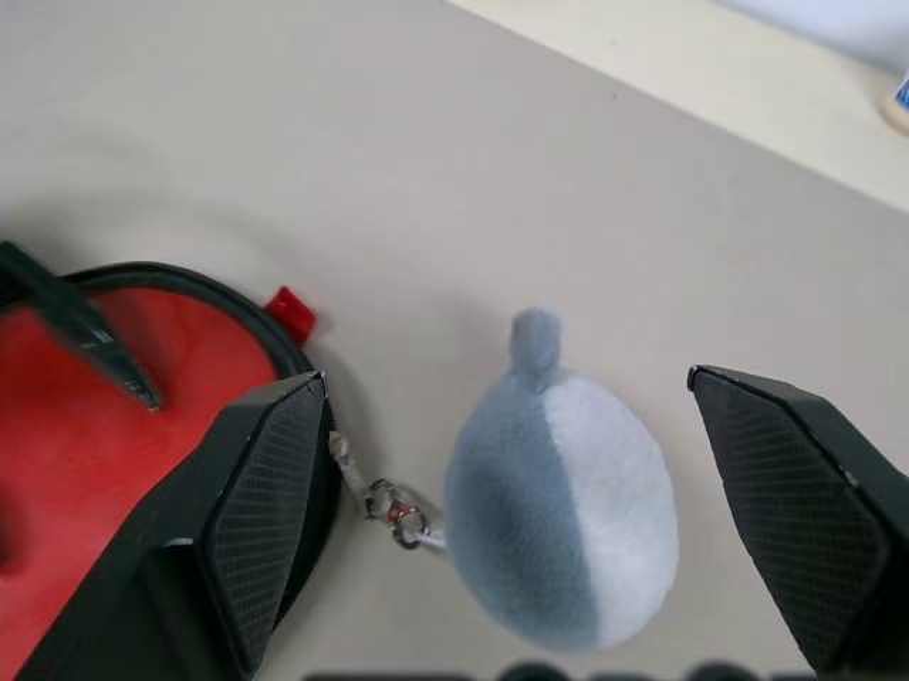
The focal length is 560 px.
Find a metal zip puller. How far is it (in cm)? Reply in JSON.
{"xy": [379, 502], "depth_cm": 19.4}
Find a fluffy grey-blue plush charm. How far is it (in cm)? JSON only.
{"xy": [585, 514], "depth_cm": 14.0}
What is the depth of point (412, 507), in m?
0.19
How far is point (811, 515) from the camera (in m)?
0.07
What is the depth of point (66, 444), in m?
0.20
